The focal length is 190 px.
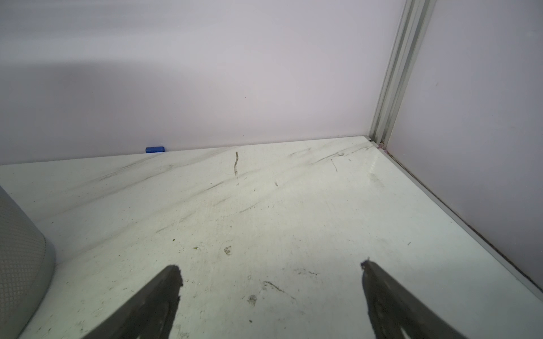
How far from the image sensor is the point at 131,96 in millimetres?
358

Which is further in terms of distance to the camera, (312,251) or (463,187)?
(463,187)

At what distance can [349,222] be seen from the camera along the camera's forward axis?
240 mm

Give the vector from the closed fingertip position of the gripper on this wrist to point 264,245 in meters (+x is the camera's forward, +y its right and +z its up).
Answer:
(0.123, -0.003, -0.037)

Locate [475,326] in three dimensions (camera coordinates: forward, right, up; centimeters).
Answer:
(15.7, 17.1, -12.5)

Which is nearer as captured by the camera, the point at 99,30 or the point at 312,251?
the point at 312,251

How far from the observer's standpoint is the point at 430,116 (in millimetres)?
330

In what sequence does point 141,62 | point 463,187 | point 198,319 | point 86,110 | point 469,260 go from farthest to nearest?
point 86,110 > point 141,62 > point 463,187 > point 469,260 > point 198,319

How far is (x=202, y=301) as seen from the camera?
175 millimetres

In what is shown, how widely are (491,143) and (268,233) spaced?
1.026 ft

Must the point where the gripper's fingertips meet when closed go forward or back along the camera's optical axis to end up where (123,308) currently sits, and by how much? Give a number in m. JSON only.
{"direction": "back", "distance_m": 0.028}

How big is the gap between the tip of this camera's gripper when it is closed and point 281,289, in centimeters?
10.7

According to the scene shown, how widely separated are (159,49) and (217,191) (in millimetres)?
251

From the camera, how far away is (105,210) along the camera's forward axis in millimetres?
265

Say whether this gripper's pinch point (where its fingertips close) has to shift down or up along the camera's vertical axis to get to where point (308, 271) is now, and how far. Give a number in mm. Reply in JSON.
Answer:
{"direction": "down", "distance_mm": 52}

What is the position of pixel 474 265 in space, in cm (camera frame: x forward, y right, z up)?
(19.6, 21.2, -9.8)

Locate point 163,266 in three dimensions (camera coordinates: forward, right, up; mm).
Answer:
(201, -110, -102)

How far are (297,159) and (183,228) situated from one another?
0.21m

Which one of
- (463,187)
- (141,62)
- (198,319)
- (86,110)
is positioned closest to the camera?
(198,319)

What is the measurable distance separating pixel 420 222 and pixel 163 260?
30.7cm

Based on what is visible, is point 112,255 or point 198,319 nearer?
point 198,319

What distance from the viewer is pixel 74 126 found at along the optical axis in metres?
0.37

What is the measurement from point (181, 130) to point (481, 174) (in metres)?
0.51

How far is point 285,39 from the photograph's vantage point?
33.7 centimetres

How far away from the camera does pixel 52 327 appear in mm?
161

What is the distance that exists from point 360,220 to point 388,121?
0.28m

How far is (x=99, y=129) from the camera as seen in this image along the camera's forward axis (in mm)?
382
